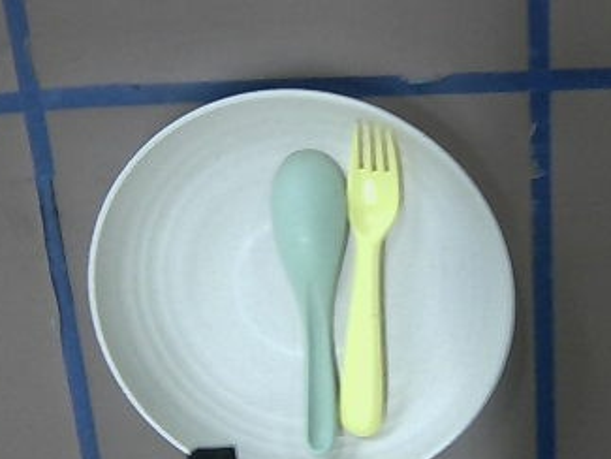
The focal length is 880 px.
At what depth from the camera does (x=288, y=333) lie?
450 millimetres

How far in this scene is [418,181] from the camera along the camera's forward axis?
41.4cm

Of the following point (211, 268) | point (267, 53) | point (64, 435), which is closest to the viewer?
point (267, 53)

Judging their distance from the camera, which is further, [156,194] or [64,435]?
[64,435]

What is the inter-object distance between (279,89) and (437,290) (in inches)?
4.87

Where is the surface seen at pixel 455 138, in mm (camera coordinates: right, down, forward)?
(71, -43, 412)

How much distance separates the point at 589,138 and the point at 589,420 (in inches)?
5.75

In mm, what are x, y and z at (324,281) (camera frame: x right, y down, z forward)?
(9, 25, 427)

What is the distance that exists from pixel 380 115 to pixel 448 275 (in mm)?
89

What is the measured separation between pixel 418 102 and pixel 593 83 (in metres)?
0.082

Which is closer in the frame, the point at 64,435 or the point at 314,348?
the point at 314,348

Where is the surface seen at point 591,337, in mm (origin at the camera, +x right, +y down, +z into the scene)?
(142, 54, 424)

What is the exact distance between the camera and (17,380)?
0.479 m

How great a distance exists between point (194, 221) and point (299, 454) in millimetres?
129

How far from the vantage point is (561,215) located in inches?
16.22

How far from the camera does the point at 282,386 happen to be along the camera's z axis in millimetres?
457

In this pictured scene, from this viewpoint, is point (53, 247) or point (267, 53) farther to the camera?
point (53, 247)

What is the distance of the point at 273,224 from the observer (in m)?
0.425

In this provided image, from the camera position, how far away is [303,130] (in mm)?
415

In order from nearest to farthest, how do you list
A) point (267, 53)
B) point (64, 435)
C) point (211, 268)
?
1. point (267, 53)
2. point (211, 268)
3. point (64, 435)

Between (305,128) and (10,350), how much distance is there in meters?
0.194

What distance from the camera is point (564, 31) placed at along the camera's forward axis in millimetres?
390

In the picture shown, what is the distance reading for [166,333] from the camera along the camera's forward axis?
17.85 inches
